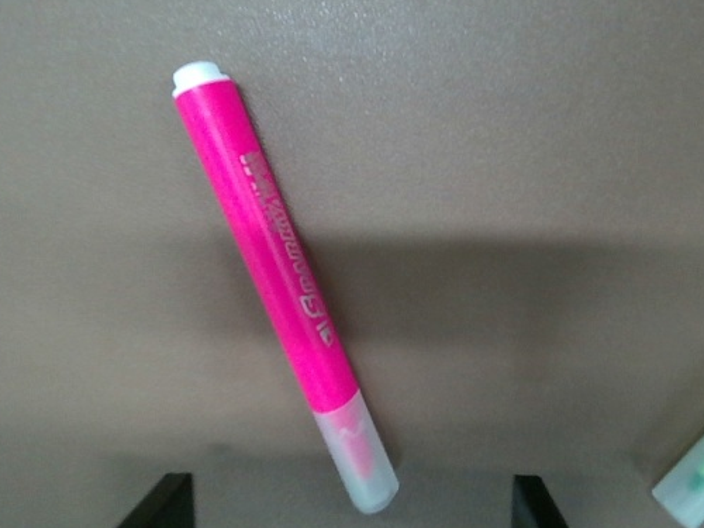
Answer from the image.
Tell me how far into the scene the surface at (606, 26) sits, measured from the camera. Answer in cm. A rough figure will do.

Around 13 centimetres

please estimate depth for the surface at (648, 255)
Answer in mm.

Around 144 millimetres

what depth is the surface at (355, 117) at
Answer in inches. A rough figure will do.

Around 6 inches

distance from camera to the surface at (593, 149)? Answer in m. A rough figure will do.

Around 0.14 metres

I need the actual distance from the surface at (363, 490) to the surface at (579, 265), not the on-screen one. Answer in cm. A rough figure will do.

Around 9 centimetres

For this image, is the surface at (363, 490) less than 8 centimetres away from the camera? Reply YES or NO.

NO

